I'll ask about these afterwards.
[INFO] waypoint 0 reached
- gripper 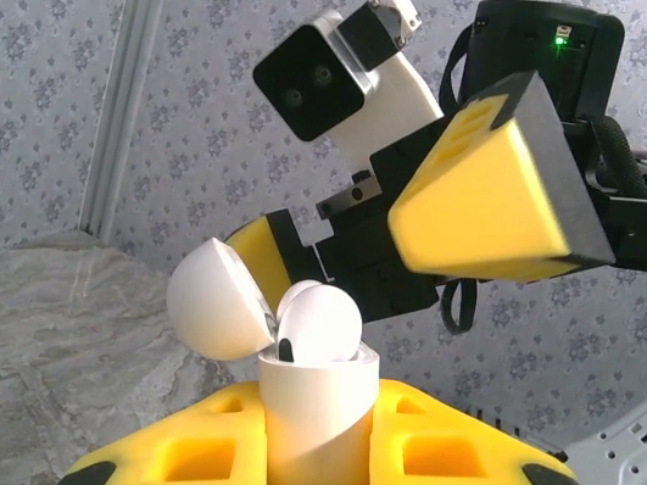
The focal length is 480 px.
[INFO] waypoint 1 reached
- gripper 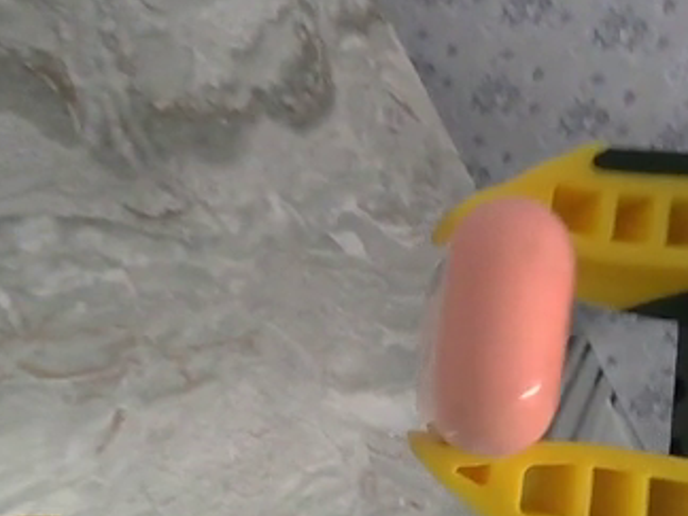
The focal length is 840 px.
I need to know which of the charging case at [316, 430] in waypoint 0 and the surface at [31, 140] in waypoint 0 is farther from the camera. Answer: The surface at [31, 140] in waypoint 0
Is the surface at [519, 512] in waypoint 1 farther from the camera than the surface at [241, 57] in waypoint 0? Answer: Nope
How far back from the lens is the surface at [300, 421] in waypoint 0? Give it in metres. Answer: 0.072 m
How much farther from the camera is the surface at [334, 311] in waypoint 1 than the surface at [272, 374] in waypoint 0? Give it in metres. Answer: 0.453 m
